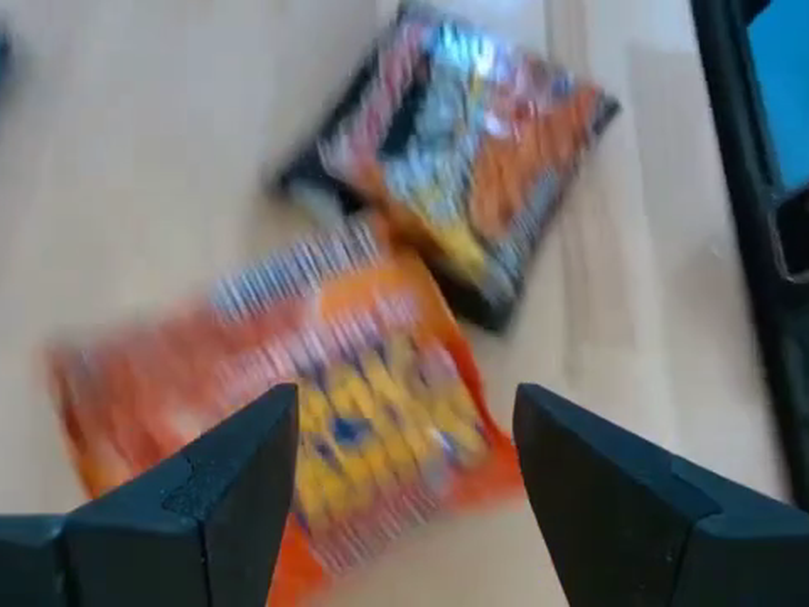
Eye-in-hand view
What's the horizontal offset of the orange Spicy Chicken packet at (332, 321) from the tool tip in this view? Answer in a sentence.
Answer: The arm's lateral step to align the jaws with the orange Spicy Chicken packet at (332, 321) is 17 millimeters to the left.
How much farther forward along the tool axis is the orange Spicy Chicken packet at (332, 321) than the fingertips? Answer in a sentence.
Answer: The approach-axis offset between the TCP and the orange Spicy Chicken packet at (332, 321) is 71 millimeters.
